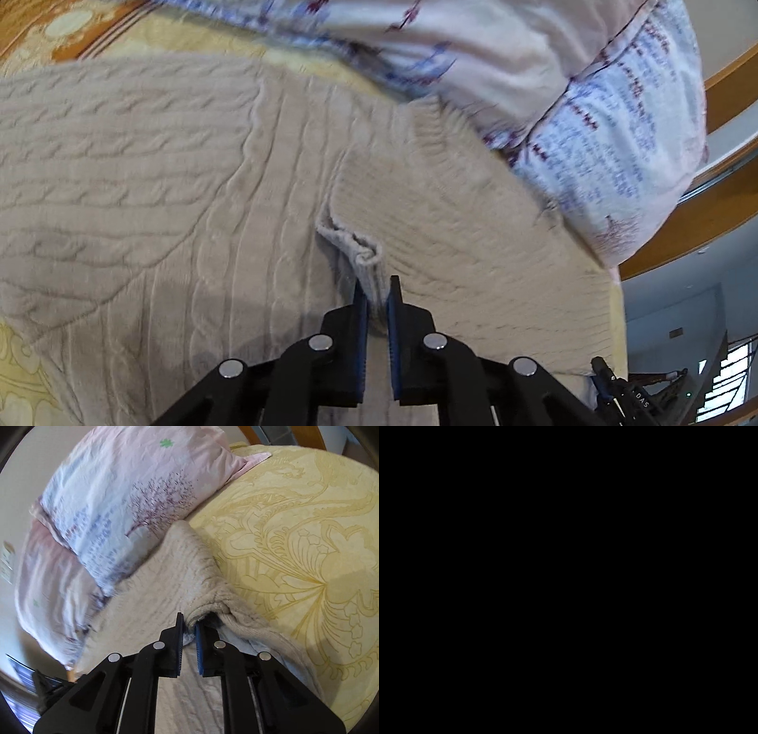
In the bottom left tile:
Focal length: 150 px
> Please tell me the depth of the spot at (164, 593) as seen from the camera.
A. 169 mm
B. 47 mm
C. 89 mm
A
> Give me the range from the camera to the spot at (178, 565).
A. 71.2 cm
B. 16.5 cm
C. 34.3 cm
B
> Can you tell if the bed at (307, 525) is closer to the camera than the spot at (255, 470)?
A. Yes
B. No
A
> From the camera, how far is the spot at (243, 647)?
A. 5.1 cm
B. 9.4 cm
B
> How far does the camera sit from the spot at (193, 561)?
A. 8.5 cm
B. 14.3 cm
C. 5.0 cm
B
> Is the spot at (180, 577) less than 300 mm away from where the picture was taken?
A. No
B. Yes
B
